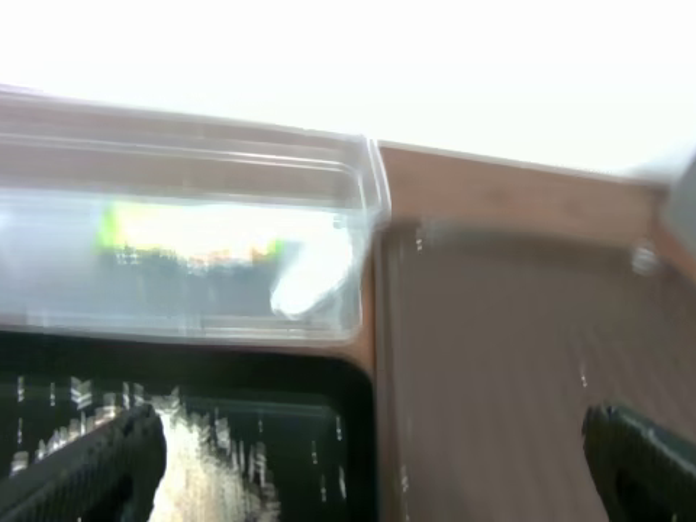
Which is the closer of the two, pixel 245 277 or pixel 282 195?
pixel 245 277

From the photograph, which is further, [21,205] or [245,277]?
[21,205]

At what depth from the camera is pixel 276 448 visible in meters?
0.260

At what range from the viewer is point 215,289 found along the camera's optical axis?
34.4cm

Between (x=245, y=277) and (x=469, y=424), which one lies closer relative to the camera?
(x=469, y=424)

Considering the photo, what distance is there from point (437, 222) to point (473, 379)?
17.4 centimetres

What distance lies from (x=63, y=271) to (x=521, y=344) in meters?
0.336

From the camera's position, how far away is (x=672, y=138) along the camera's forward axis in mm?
574

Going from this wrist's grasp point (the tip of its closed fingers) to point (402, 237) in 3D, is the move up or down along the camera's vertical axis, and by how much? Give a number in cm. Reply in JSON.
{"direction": "up", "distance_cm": 5.6}

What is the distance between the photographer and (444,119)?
0.576 m

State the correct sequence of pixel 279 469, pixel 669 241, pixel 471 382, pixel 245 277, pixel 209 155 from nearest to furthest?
pixel 279 469 < pixel 471 382 < pixel 245 277 < pixel 209 155 < pixel 669 241

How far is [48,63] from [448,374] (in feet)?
1.863

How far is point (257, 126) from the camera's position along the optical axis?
1.235 feet

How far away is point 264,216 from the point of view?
412 mm

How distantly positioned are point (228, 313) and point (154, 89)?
373 mm

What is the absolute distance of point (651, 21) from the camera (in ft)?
1.630

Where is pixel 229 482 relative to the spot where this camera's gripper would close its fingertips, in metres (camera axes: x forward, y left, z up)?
(0.147, 0.064, -0.079)

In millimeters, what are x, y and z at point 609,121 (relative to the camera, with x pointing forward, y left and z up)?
(566, -325, 174)

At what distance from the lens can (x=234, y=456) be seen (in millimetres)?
253

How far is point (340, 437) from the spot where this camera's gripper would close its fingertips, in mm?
187

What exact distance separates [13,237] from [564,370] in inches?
16.57

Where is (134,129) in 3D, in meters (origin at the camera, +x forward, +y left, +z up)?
(0.381, 0.169, 0.104)

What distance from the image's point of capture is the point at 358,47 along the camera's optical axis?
52.8 cm

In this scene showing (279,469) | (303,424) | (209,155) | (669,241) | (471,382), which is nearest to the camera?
(279,469)

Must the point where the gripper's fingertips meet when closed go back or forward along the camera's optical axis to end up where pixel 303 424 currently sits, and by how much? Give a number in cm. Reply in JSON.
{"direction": "forward", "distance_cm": 17.8}

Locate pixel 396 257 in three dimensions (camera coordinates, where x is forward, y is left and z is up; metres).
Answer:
(0.408, -0.043, 0.003)

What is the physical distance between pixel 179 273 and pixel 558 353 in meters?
0.288
